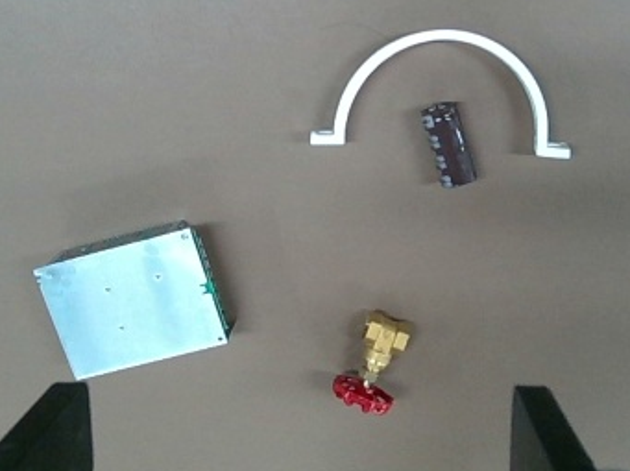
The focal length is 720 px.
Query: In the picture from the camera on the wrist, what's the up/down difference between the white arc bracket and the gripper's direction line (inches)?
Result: Up 1.6 inches
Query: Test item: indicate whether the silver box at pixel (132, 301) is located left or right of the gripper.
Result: Left
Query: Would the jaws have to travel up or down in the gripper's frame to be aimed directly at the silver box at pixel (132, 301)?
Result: Down
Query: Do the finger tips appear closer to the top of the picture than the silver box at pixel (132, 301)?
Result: No
